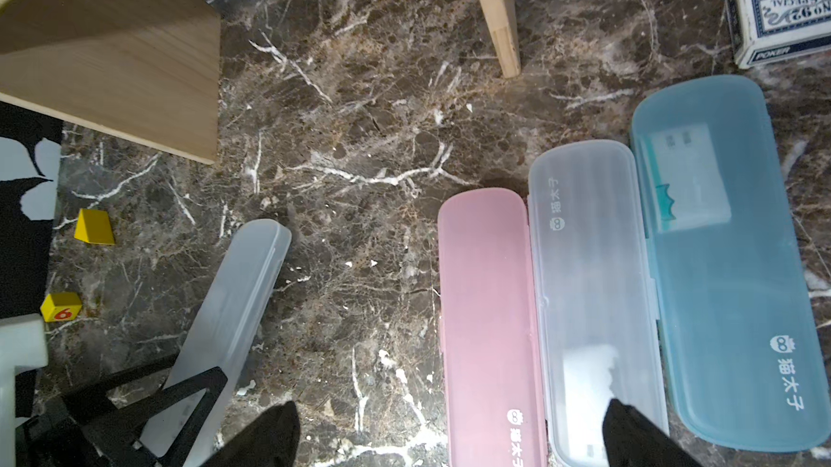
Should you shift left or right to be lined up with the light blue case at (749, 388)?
To center on the light blue case at (749, 388), the arm must translate right.
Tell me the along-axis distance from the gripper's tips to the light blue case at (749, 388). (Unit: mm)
The axial distance from the jaws to the light blue case at (749, 388) is 70 millimetres.
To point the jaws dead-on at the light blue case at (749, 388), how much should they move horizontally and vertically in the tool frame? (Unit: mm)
In gripper coordinates, pointing the fingers straight at the light blue case at (749, 388) calls for a shift of 179 millimetres to the right and 72 millimetres down.
